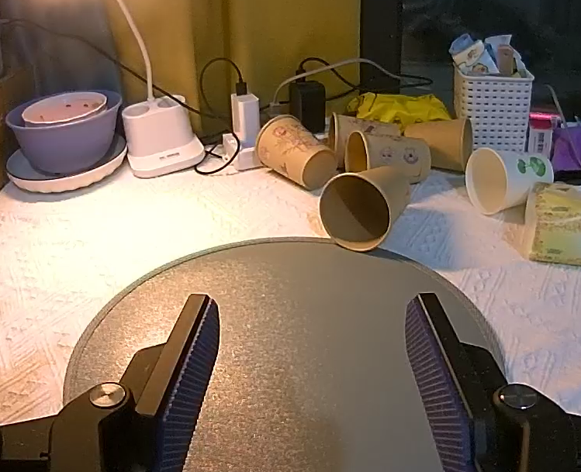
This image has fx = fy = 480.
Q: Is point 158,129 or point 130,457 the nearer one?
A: point 130,457
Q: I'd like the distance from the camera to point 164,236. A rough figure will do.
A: 477 mm
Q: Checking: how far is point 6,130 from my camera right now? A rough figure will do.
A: 565 mm
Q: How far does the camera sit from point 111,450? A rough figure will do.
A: 72 mm
